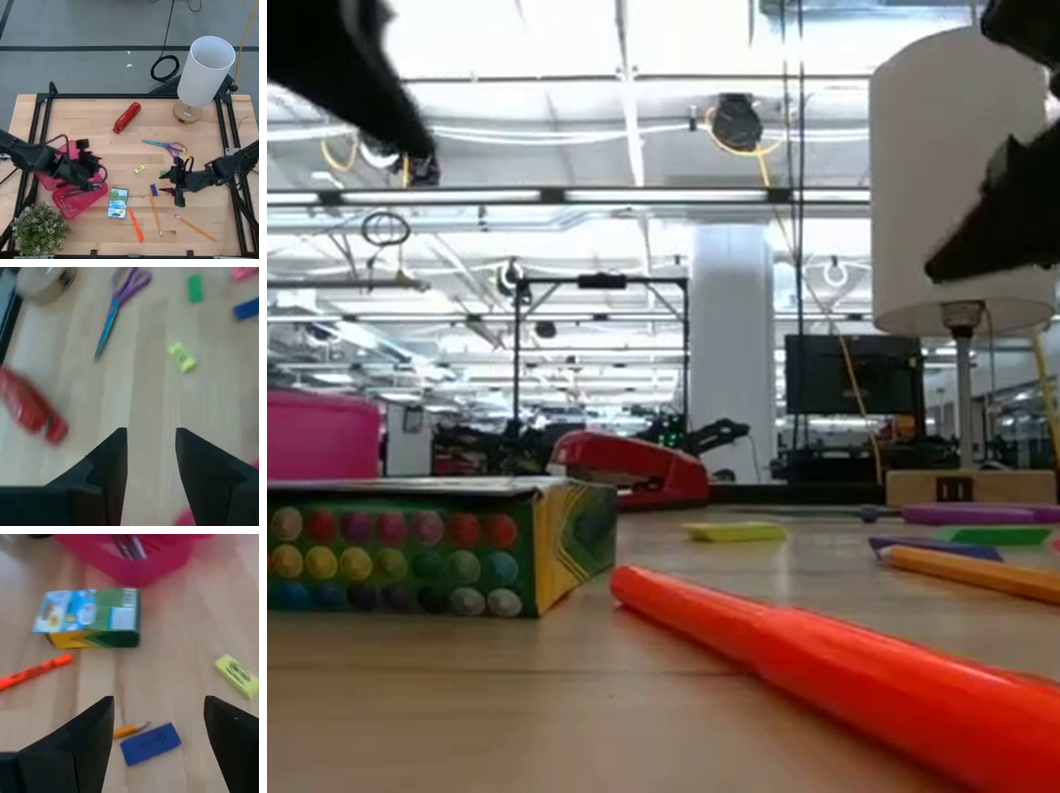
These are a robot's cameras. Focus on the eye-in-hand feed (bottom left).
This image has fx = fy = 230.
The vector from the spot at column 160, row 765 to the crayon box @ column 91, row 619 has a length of 16.4 cm.
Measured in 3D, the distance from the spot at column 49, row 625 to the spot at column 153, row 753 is 17.3 cm.
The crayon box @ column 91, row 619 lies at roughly 26.0 cm from the camera.
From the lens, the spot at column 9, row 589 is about 35.4 cm away.
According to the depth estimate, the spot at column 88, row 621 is 25.8 cm from the camera.
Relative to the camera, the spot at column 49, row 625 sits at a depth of 26.1 cm.
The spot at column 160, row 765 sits 19.3 cm from the camera.
